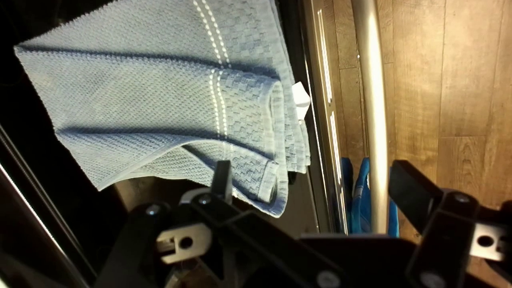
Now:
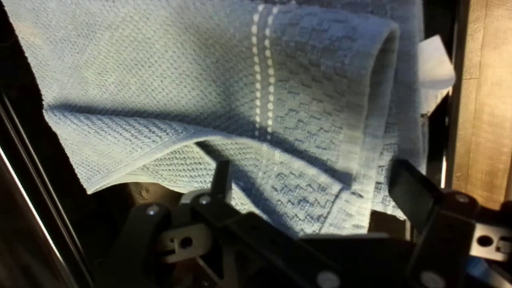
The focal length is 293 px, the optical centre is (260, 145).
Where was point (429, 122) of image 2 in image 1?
[305, 122]
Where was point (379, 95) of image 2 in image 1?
[277, 109]
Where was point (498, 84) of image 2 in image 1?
[408, 65]
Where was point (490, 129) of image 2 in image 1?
[405, 102]
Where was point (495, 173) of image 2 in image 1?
[412, 137]
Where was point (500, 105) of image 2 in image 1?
[411, 81]
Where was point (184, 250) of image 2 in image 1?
on the gripper
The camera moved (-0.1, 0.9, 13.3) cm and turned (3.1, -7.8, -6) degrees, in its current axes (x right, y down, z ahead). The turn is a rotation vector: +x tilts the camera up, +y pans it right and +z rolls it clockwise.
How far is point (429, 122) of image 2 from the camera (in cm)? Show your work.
Same point in image 1: (305, 122)
Lens distortion: small
Without the rotation = (305, 122) rotated by (-3.1, 7.8, 6) degrees = (348, 145)
Shift in x = 348 - 429 = -81 px
Pixels from centre = 348 - 260 = 88 px
Depth = (focal length * move right - pixels from centre * move ahead) / shift = (293 * (-0.1) - 88 * 13.3) / (-81) = (-29.3 - 1170.4) / (-81) = -1199.7 / (-81) = 14.8 cm
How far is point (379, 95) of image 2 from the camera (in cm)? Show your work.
Same point in image 1: (277, 109)
Lens distortion: small
Without the rotation = (277, 109) rotated by (-3.1, 7.8, 6) degrees = (320, 129)
Shift in x = 320 - 379 = -59 px
Pixels from centre = 320 - 260 = 60 px
Depth = (focal length * move right - pixels from centre * move ahead) / shift = (293 * (-0.1) - 60 * 13.3) / (-59) = (-29.3 - 798) / (-59) = -827.3 / (-59) = 14.0 cm
